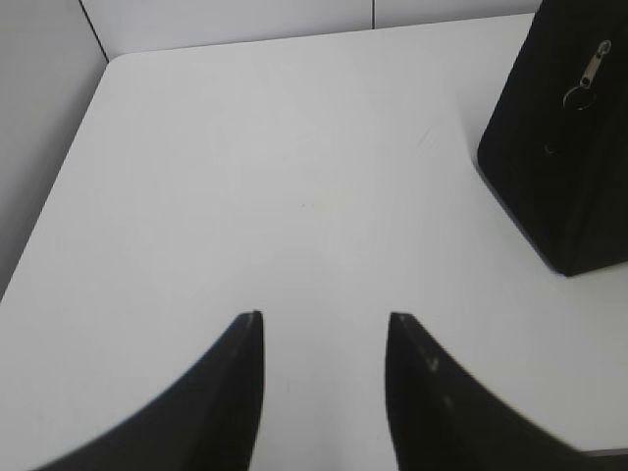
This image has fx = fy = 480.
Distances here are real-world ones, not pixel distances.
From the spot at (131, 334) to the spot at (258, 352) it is 13 in.
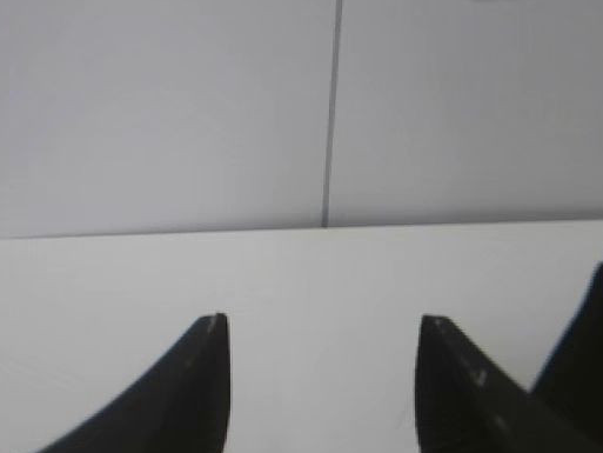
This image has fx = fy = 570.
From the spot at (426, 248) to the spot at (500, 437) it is 21 in.
